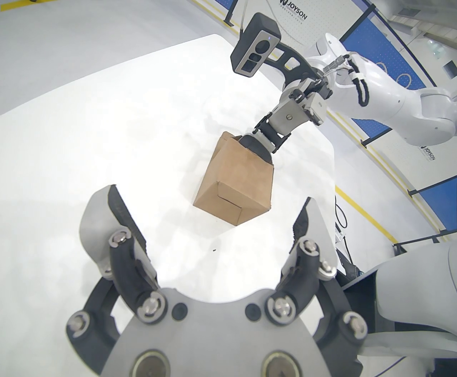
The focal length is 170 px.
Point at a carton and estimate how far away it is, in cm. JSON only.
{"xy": [235, 179], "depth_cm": 21.4}
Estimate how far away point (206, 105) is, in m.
0.373
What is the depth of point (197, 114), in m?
0.346
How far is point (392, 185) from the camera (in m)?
2.577
